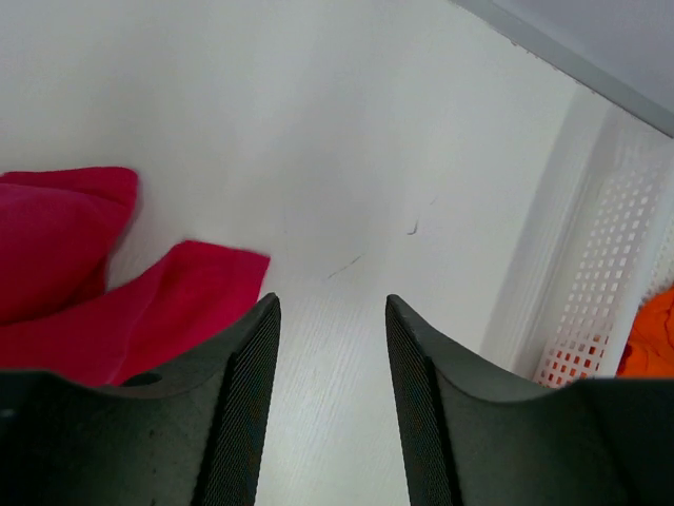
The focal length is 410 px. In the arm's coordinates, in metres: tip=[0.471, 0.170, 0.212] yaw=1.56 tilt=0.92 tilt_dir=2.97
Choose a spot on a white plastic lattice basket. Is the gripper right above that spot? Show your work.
White plastic lattice basket: at (616, 258)
Going straight down, the gripper lands at: (286, 280)
Gap right in the picture ≈ 0.255 m
Gap up in the picture ≈ 0.020 m
Picture right, in the arm's axes = (cos(yaw), sin(yaw)) = (cos(1.56), sin(1.56)) = (0.011, 1.000)
Picture up, in the arm's axes = (-sin(yaw), cos(yaw)) = (-1.000, 0.011)
Move = gap right · picture right + gap up · picture up = 0.255 · (0.011, 1.000) + 0.020 · (-1.000, 0.011) = (-0.017, 0.255) m
Goal = tip + move = (0.471, 0.170) + (-0.017, 0.255) = (0.454, 0.425) m
Distance to move = √((-0.017)² + 0.255²) = 0.256 m
Lined up (within 0.02 m)? 0.256 ≥ 0.02, so no
